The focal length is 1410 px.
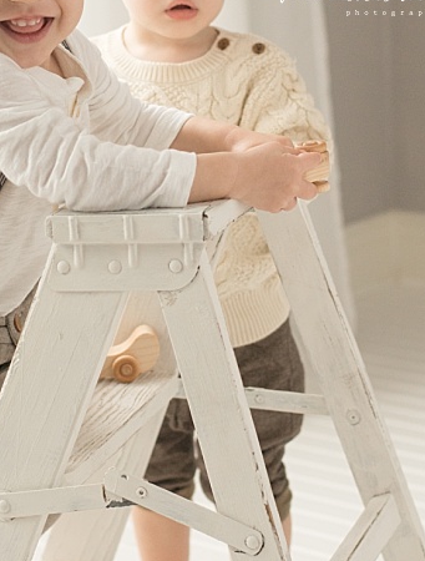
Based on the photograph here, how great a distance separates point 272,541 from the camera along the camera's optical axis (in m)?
1.12

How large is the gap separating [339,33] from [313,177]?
1908mm

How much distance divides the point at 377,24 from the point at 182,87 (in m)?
1.69

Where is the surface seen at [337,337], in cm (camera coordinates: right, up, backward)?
(13, -6, -143)

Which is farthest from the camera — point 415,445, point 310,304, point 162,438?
point 415,445

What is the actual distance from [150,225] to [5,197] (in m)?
0.23

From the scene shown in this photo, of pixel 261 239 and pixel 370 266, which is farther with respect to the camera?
pixel 370 266

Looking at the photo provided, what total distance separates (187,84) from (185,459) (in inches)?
18.5

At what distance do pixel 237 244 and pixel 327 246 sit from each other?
114cm

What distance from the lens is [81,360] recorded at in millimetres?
1115

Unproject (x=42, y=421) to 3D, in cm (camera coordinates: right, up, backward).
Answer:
(-14, -11, -113)

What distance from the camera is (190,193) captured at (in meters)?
1.15

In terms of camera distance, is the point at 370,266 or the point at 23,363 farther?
the point at 370,266

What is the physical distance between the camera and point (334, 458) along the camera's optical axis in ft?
7.66

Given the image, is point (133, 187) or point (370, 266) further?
point (370, 266)

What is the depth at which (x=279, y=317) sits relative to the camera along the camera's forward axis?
5.56 ft

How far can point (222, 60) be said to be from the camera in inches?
64.7

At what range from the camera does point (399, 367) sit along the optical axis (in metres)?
2.75

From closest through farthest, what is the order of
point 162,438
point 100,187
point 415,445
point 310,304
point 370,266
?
point 100,187 < point 310,304 < point 162,438 < point 415,445 < point 370,266

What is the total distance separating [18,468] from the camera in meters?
1.14

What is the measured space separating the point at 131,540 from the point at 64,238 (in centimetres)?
107

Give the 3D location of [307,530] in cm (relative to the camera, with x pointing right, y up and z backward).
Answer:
(14, -36, -206)

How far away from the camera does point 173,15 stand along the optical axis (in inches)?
63.4
